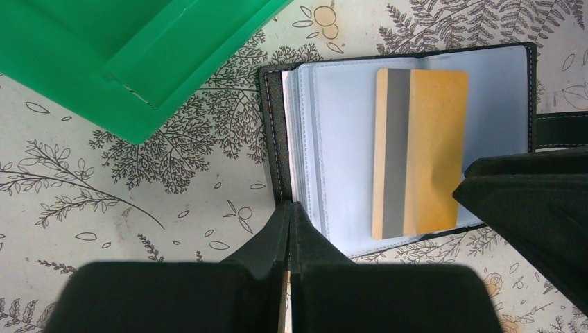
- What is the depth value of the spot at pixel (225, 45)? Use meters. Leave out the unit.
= 0.106
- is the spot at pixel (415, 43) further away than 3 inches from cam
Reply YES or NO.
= YES
